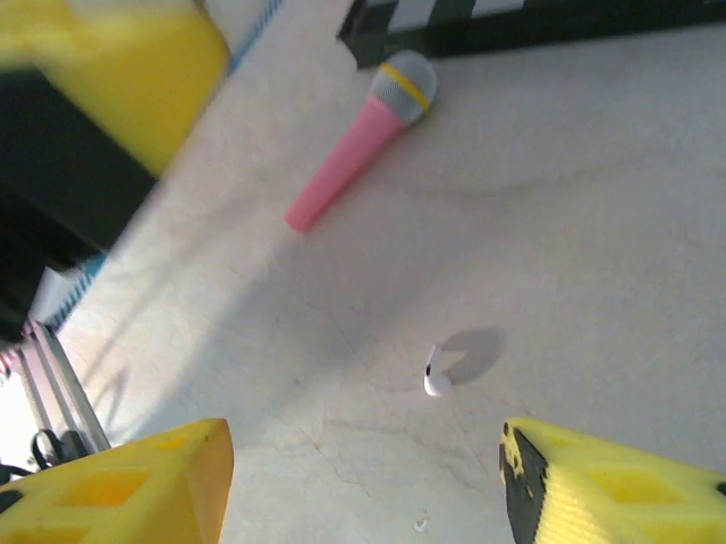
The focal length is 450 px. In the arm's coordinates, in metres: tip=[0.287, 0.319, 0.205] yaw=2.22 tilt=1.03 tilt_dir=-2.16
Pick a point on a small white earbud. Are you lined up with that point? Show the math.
Small white earbud: pixel (437, 382)
Going straight down, the gripper lands at: (534, 481)
Offset right in the picture ≈ -0.047 m
Offset up in the picture ≈ 0.058 m
Picture right, in the arm's axes = (cos(yaw), sin(yaw)) = (cos(2.22), sin(2.22)) = (-0.605, 0.797)
Picture up, in the arm's axes = (-sin(yaw), cos(yaw)) = (-0.797, -0.605)
Move = offset right × picture right + offset up × picture up = -0.047 × (-0.605, 0.797) + 0.058 × (-0.797, -0.605) = (-0.018, -0.073) m
Goal = tip + move = (0.287, 0.319) + (-0.018, -0.073) = (0.269, 0.246) m
Distance to move = √((-0.018)² + (-0.073)²) = 0.075 m
Lined up (within 0.02 m)? 0.075 ≥ 0.02, so no
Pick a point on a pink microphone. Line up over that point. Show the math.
Pink microphone: pixel (404, 82)
Going straight down, the gripper lands at: (534, 481)
Offset right in the picture ≈ -0.036 m
Offset up in the picture ≈ 0.286 m
Picture right, in the arm's axes = (cos(yaw), sin(yaw)) = (cos(2.22), sin(2.22)) = (-0.605, 0.797)
Picture up, in the arm's axes = (-sin(yaw), cos(yaw)) = (-0.797, -0.605)
Move = offset right × picture right + offset up × picture up = -0.036 × (-0.605, 0.797) + 0.286 × (-0.797, -0.605) = (-0.206, -0.202) m
Goal = tip + move = (0.287, 0.319) + (-0.206, -0.202) = (0.081, 0.117) m
Distance to move = √((-0.206)² + (-0.202)²) = 0.289 m
Lined up before the move (within 0.02 m)? 0.289 ≥ 0.02, so no
